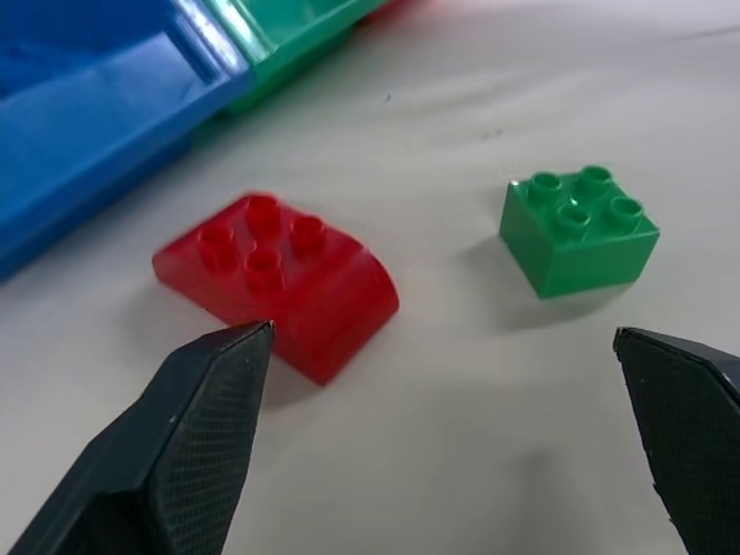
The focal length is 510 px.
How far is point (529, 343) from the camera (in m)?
0.13
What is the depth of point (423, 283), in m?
0.14
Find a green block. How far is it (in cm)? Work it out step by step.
Location: (578, 237)
Endpoints: (505, 242), (647, 216)
Span in the image = sqrt((647 - 505)**2 + (242 - 216)**2) = 144 px
Physical span ~ 4.0 cm
Depth = focal length * physical span / span in the image = 510 * 4.0 / 144 = 14.2 cm
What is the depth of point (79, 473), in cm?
5.7
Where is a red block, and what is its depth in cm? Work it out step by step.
Location: (264, 260)
Endpoints: (201, 223), (372, 334)
Span in the image = sqrt((372 - 201)**2 + (334 - 223)**2) = 204 px
Physical span ~ 5.1 cm
Depth = focal length * physical span / span in the image = 510 * 5.1 / 204 = 12.8 cm
